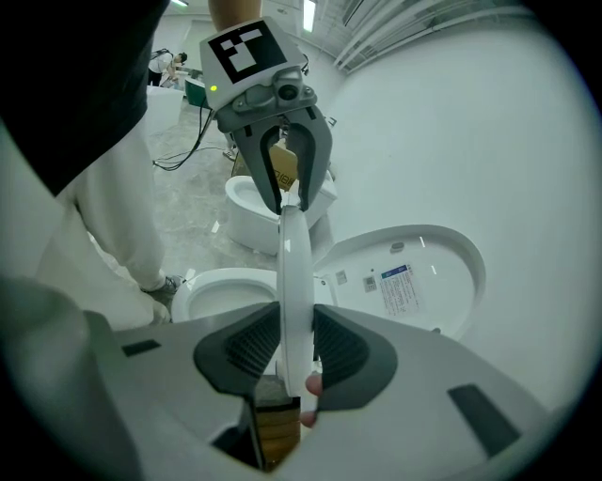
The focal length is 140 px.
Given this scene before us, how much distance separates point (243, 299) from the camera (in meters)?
0.588

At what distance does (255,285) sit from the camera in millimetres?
583

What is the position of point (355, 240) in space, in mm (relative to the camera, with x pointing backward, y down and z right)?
(-466, 22, 194)

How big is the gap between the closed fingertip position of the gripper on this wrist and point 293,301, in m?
0.004

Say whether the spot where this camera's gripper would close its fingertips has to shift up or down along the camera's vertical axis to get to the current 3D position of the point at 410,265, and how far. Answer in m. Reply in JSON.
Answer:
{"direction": "down", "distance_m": 0.036}

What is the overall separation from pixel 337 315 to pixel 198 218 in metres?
1.204

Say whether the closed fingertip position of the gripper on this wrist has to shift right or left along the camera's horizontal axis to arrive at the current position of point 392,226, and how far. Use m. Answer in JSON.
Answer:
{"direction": "right", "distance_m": 0.290}

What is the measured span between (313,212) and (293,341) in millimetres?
725

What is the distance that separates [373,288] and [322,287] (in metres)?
0.205

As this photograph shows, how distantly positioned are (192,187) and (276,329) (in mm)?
1454

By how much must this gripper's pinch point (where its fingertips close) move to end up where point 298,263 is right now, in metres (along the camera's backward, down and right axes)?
(-0.004, -0.030, 0.007)

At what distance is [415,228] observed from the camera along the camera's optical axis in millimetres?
341

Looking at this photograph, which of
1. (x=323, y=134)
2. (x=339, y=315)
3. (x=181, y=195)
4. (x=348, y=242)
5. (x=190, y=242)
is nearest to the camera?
(x=339, y=315)

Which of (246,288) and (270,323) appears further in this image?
(246,288)

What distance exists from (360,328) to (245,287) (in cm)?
61.0

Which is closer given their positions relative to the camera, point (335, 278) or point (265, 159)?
point (265, 159)

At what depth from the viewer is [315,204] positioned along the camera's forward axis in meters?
0.744

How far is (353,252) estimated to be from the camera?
1.626 feet

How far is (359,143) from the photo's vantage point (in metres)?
0.988

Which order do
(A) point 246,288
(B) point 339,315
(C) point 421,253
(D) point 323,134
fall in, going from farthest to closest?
(A) point 246,288, (C) point 421,253, (D) point 323,134, (B) point 339,315

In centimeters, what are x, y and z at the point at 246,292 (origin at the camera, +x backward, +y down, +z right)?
(-59.4, 26.3, -23.2)

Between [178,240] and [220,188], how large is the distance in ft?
2.199

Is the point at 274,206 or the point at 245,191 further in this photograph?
the point at 245,191

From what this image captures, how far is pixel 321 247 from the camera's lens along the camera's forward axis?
983 millimetres

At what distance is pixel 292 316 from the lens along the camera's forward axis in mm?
104

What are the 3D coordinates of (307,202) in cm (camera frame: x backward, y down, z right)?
(-15.6, -3.6, 1.0)

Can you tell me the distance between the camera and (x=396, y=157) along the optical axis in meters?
0.609
